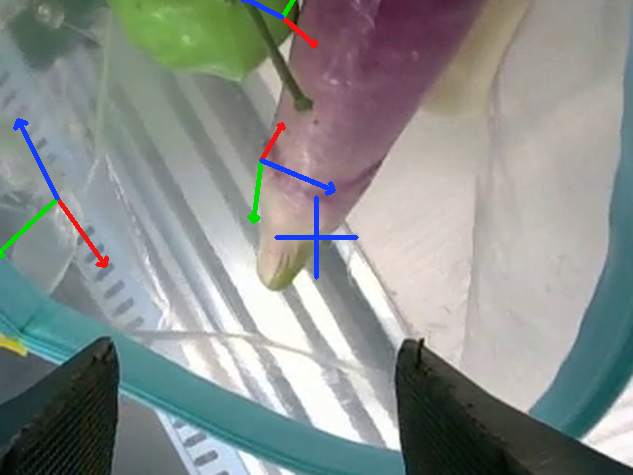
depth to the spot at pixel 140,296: 39.5 cm.
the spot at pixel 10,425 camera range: 9.1 cm.
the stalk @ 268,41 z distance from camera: 19.5 cm.
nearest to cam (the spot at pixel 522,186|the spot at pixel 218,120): The spot at pixel 522,186.
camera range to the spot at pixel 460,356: 30.6 cm.
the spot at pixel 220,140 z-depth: 35.0 cm.
